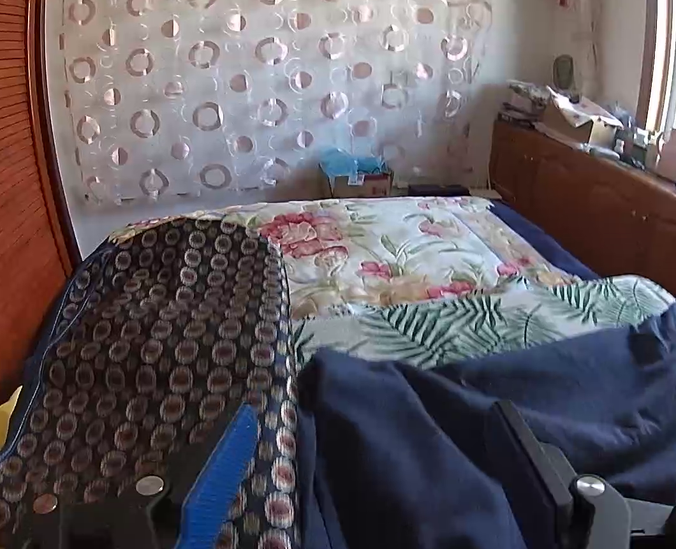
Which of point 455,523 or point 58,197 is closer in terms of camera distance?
point 455,523

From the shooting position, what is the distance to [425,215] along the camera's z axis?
1247 millimetres

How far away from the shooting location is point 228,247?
0.987ft

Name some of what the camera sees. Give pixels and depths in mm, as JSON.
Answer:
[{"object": "fern-print cloth", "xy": [476, 315], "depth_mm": 345}, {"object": "folded dark circle-patterned cloth", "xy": [157, 340], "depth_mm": 209}, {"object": "navy blue garment", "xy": [443, 444], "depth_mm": 189}]

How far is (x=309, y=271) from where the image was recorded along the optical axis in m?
0.928

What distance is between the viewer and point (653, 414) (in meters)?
0.215

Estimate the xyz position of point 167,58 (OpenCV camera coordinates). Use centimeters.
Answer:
(-78.7, -99.0, 148.9)

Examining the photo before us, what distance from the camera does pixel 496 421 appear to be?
0.094 metres

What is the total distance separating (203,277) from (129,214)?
1818 mm

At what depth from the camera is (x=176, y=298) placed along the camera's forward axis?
247 mm

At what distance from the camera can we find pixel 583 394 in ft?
0.812

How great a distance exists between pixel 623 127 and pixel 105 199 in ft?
8.227

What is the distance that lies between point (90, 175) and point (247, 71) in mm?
903

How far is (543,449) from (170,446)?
0.150 m

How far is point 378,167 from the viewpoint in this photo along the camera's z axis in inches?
72.88

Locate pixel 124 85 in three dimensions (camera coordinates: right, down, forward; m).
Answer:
(-1.000, -0.890, 1.490)

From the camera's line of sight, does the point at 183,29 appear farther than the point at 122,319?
Yes

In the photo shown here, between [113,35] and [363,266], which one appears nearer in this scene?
[363,266]
